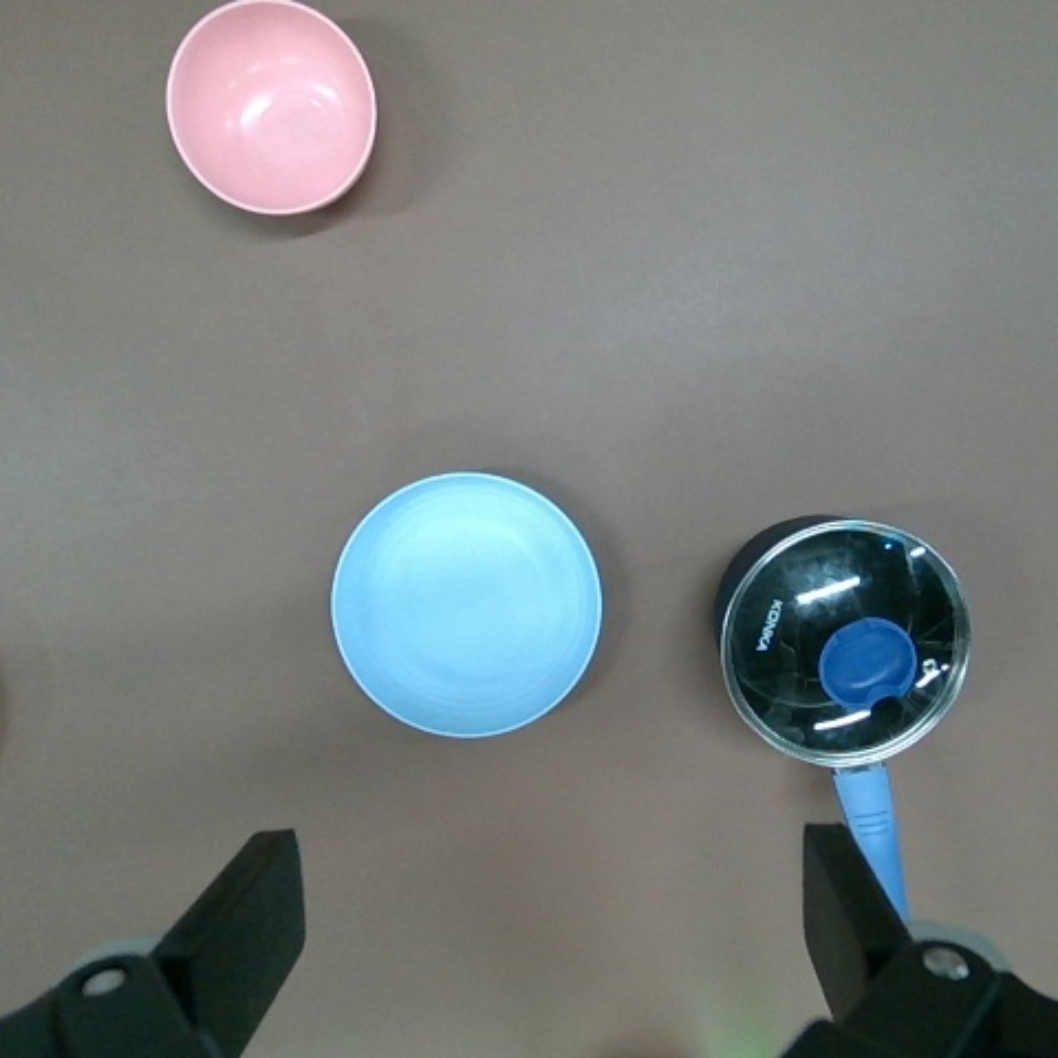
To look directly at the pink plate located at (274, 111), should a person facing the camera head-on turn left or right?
right
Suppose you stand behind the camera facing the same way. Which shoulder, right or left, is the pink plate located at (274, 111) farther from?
right
